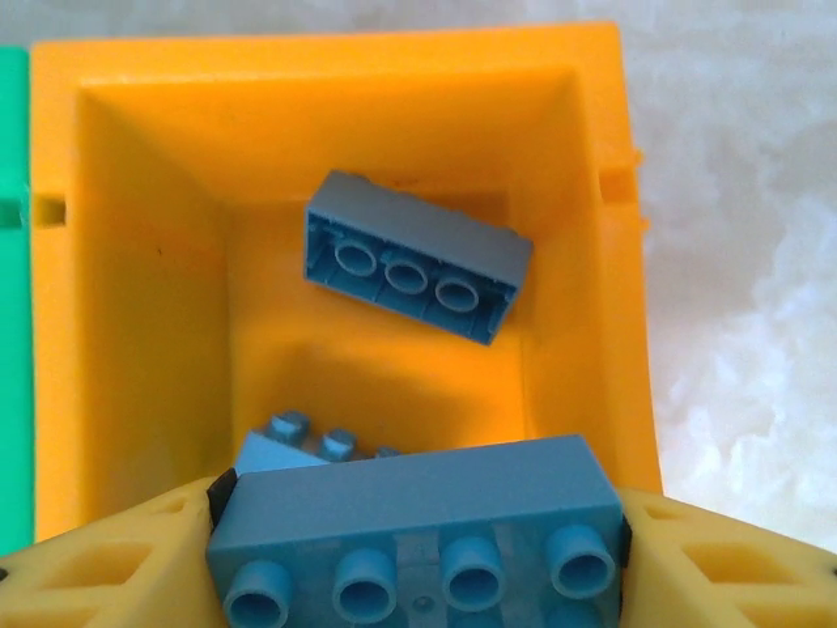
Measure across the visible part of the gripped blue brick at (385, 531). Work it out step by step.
Physical size: about 6.1 cm
Opposite edges: (215, 531), (629, 531)
Size in pixels = 629 - 215 = 414 px
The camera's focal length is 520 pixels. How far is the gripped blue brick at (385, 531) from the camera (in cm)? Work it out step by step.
Depth = focal length * physical size / size in pixels = 520 * 6.1 / 414 = 7.7 cm
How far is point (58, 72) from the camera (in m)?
0.101
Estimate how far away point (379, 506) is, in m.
0.077
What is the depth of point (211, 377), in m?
0.156
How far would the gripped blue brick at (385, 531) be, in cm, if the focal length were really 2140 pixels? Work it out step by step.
Depth = focal length * physical size / size in pixels = 2140 * 6.1 / 414 = 31.5 cm
